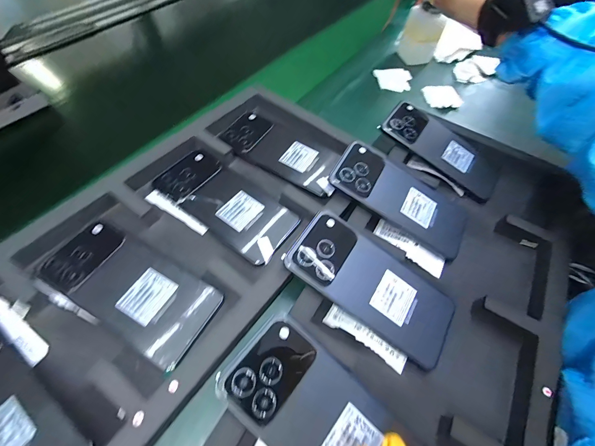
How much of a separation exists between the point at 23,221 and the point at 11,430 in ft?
1.187

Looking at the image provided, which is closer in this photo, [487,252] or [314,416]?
[314,416]

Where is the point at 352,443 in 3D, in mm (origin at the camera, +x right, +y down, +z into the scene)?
(40, 161, 219)

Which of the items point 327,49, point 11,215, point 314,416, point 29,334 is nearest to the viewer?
point 314,416

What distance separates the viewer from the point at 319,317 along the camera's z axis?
0.285 m

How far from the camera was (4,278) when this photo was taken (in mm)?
259

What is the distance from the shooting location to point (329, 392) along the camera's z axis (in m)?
0.230

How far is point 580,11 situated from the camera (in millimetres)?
315

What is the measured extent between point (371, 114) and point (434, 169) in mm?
213

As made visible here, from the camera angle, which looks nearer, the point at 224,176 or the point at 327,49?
the point at 224,176

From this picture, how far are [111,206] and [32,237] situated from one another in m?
0.070

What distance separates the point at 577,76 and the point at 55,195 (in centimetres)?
70.1

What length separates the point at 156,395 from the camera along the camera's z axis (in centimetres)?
22.3

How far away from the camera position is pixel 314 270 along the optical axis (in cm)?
27.1

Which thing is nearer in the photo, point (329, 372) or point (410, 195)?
point (329, 372)

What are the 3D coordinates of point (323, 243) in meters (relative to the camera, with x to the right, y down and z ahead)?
(0.025, 0.020, 0.284)

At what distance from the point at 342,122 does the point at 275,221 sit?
0.324 metres

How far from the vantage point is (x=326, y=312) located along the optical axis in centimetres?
29.0

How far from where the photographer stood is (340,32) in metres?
0.729

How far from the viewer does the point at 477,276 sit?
0.309 metres

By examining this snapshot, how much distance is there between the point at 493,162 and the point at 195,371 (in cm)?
42.7

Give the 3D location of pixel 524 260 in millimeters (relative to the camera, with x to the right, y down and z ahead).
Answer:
(247, 41, 325)

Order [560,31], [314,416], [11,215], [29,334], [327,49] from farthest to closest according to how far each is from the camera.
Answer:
[327,49] > [11,215] > [560,31] > [29,334] > [314,416]
